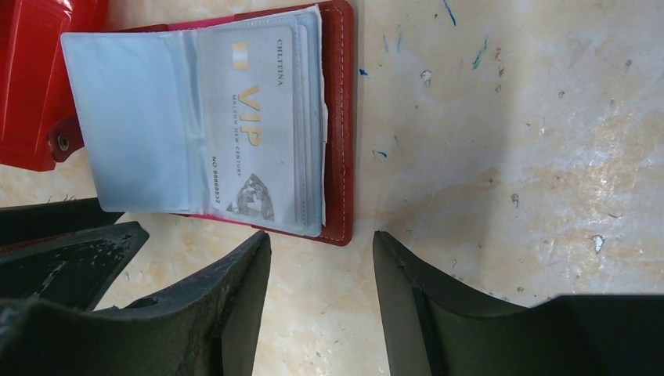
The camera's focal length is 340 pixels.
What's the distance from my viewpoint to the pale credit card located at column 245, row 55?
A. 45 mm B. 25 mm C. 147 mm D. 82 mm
C

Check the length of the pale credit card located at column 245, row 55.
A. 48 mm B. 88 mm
B

